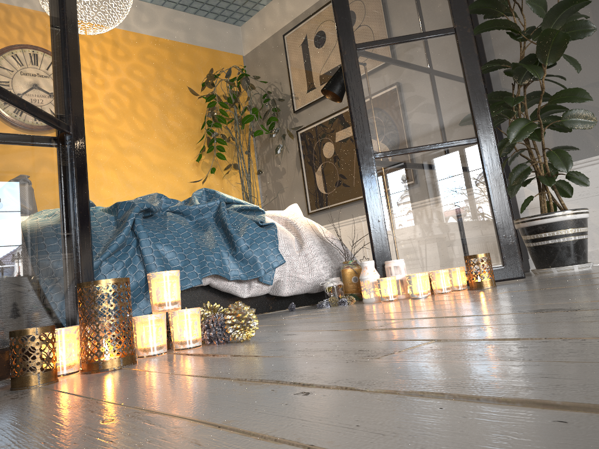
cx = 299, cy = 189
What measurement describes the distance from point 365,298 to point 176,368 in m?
1.35

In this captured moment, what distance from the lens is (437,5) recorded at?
2.53 metres

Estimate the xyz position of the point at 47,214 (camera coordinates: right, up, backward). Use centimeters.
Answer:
(-66, -7, -135)

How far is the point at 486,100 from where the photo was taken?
2414 mm

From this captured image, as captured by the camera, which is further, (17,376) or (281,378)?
(17,376)

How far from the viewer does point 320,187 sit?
4656 millimetres

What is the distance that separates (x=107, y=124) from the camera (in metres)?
4.47

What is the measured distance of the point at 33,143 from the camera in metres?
1.33

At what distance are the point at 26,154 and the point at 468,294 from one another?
1.49 meters

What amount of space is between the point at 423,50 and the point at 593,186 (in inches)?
52.7

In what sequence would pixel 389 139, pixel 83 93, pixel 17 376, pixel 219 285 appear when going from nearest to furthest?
1. pixel 17 376
2. pixel 219 285
3. pixel 389 139
4. pixel 83 93

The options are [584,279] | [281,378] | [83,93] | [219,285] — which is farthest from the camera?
[83,93]

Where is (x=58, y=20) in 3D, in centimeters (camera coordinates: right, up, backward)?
(-73, 51, -157)

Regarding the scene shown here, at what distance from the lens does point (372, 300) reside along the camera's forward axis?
7.21ft

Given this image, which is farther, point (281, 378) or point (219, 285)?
point (219, 285)

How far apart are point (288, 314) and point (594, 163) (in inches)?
77.8

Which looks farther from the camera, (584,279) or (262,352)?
(584,279)

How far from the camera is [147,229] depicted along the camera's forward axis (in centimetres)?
217

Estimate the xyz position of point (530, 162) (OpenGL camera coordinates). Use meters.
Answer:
(1.22, 0.14, -2.73)

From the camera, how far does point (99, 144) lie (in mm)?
4390

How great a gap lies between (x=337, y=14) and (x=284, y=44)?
8.46ft

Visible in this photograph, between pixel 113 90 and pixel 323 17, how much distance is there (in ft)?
6.51

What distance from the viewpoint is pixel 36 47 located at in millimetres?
1416
